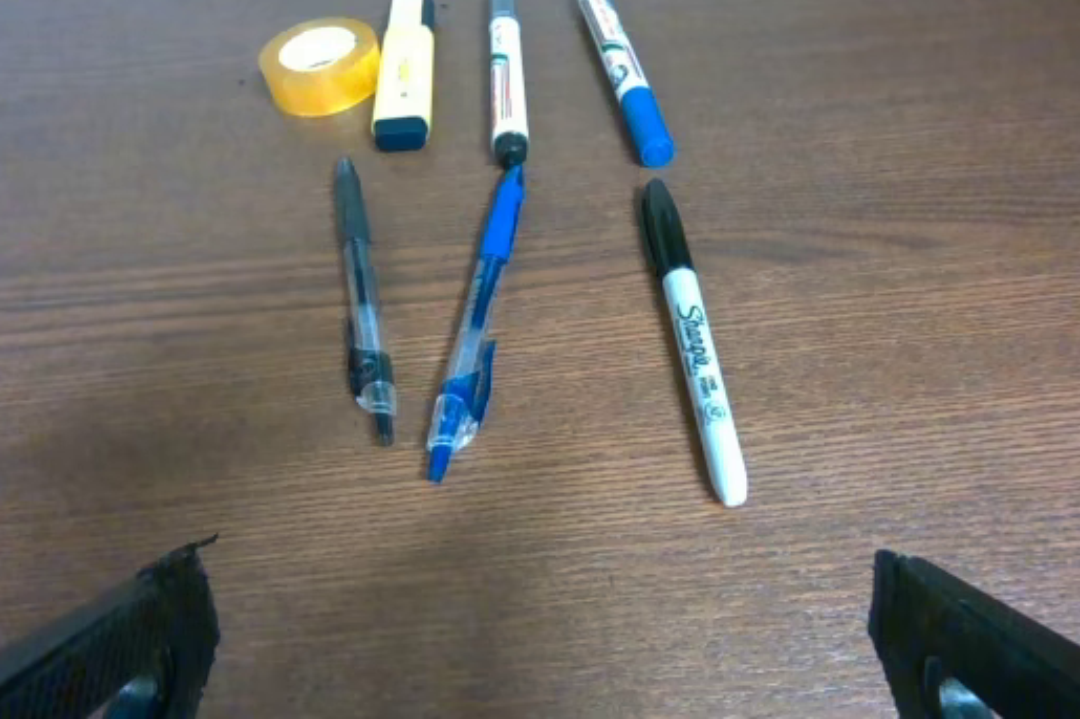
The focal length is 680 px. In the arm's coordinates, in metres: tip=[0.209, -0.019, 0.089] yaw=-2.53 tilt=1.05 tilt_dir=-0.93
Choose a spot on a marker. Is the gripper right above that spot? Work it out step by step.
Marker: at (661, 219)
Spot straight below the gripper: (564, 699)
Gap right in the picture ≈ 0.037 m
Gap up in the picture ≈ 0.164 m
Picture right, in the arm's axes = (cos(yaw), sin(yaw)) = (cos(-2.53), sin(-2.53)) = (-0.819, -0.574)
Picture up, in the arm's axes = (-sin(yaw), cos(yaw)) = (0.574, -0.819)
Move = gap right · picture right + gap up · picture up = 0.037 · (-0.819, -0.574) + 0.164 · (0.574, -0.819) = (0.064, -0.156) m
New position = tip + move = (0.209, -0.019) + (0.064, -0.156) = (0.273, -0.175) m
Length of the move = √(0.064² + (-0.156)²) = 0.169 m
Lined up (within 0.02 m)? 0.169 ≥ 0.02, so no
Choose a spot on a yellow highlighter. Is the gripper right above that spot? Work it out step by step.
Yellow highlighter: at (399, 128)
Spot straight below the gripper: (564, 699)
Gap right in the picture ≈ -0.072 m
Gap up in the picture ≈ 0.223 m
Picture right, in the arm's axes = (cos(yaw), sin(yaw)) = (cos(-2.53), sin(-2.53)) = (-0.819, -0.574)
Picture up, in the arm's axes = (-sin(yaw), cos(yaw)) = (0.574, -0.819)
Move = gap right · picture right + gap up · picture up = -0.072 · (-0.819, -0.574) + 0.223 · (0.574, -0.819) = (0.187, -0.141) m
New position = tip + move = (0.209, -0.019) + (0.187, -0.141) = (0.396, -0.160) m
Length of the move = √(0.187² + (-0.141)²) = 0.234 m
Lined up (within 0.02 m)? 0.234 ≥ 0.02, so no
